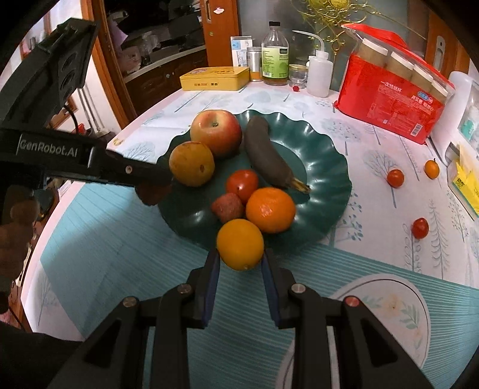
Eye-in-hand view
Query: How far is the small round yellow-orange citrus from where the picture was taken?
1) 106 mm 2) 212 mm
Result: 1) 106 mm
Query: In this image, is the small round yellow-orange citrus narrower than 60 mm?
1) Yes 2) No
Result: 1) Yes
